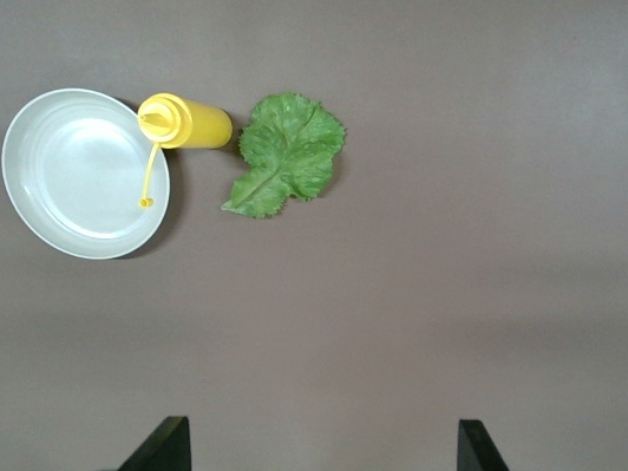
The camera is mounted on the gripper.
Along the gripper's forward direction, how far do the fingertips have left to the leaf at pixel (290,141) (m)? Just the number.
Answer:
0.384
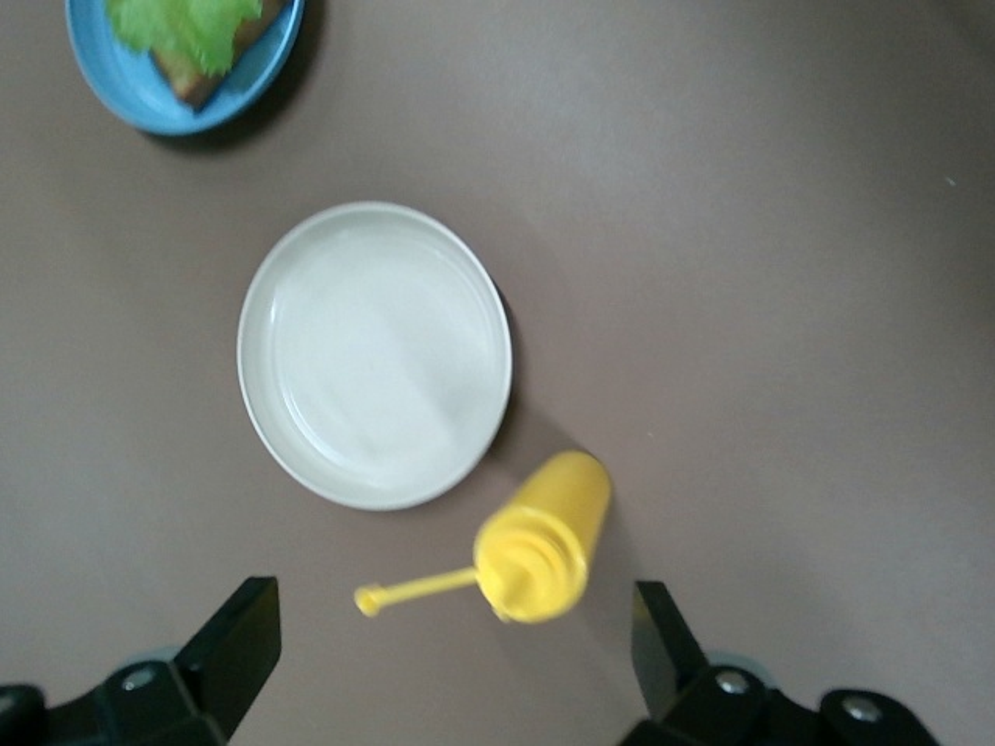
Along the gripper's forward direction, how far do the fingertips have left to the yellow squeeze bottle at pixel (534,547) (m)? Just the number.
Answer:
0.074
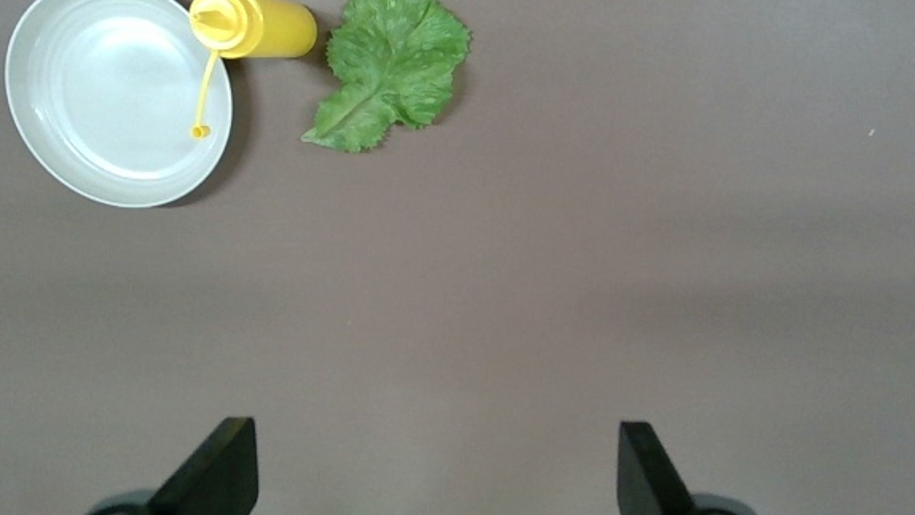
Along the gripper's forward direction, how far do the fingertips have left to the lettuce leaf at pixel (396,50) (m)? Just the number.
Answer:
0.384
